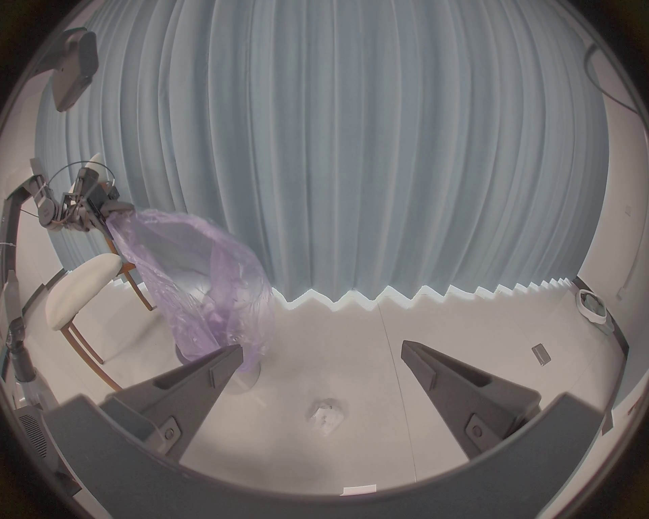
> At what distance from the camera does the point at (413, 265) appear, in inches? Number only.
27.2
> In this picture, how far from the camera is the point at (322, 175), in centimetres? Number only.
53.6
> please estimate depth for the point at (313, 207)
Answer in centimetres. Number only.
62.5
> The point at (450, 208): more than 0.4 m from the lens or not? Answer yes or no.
yes
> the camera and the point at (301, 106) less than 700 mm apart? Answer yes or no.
yes
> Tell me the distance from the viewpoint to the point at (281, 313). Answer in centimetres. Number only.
76.7
